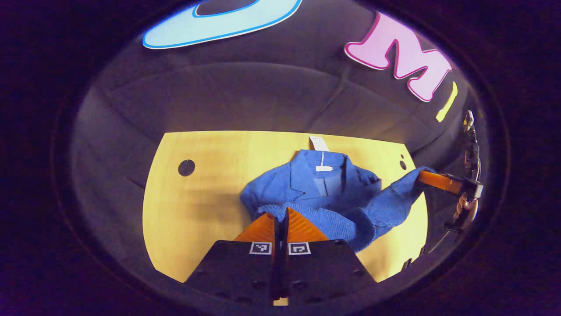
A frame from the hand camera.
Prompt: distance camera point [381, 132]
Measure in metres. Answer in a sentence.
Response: Point [381, 132] sits 0.524 metres from the camera.

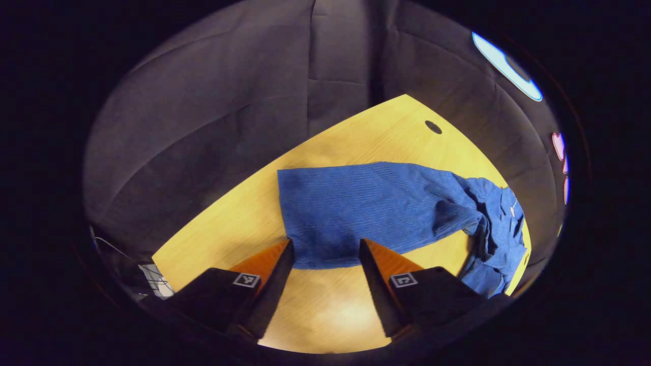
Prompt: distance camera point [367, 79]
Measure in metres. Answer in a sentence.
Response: Point [367, 79] sits 0.493 metres from the camera.

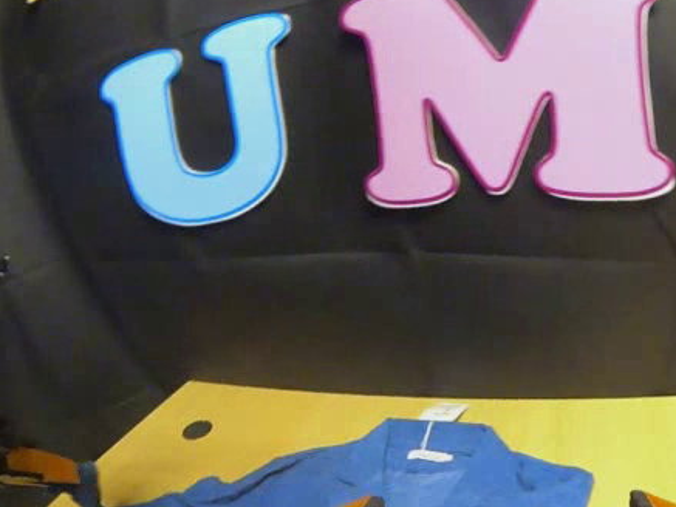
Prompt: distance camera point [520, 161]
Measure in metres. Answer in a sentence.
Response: Point [520, 161] sits 0.518 metres from the camera.

